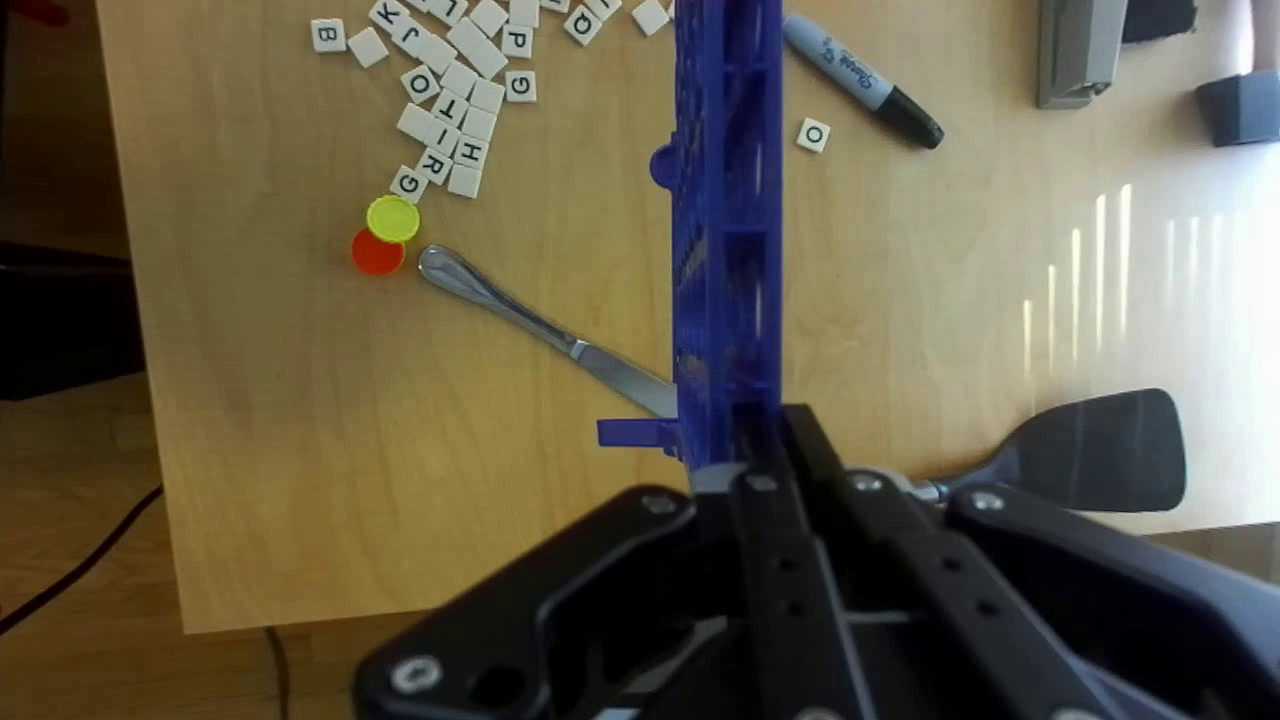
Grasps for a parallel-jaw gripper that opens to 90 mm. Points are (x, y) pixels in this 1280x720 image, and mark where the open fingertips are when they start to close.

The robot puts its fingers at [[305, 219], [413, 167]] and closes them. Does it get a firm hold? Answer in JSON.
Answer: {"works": false, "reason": "misses"}

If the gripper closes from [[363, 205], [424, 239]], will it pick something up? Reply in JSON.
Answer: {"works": true}

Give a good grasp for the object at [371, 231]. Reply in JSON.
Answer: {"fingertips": [[348, 218], [425, 255]]}

